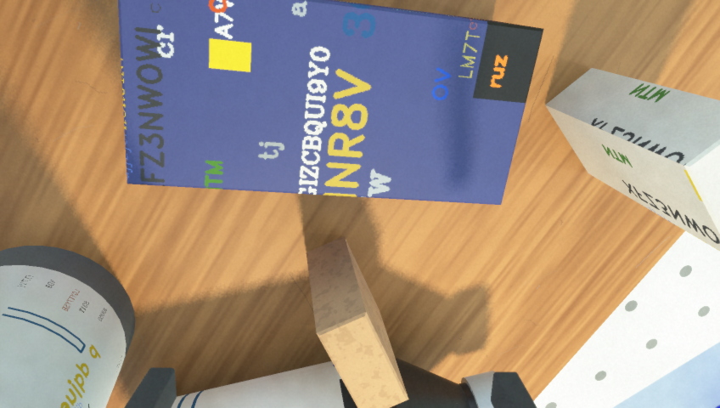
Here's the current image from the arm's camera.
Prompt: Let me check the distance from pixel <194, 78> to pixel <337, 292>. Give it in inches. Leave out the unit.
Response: 3.3

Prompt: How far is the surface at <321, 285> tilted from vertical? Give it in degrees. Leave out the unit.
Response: 0

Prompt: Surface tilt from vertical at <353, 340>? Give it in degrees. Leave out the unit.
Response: 90

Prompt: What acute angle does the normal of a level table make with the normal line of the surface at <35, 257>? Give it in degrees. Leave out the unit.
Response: 90

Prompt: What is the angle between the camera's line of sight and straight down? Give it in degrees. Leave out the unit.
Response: 25

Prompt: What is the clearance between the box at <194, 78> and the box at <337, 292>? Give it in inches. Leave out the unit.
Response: 1.3

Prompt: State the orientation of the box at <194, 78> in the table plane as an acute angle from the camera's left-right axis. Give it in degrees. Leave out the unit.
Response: 7

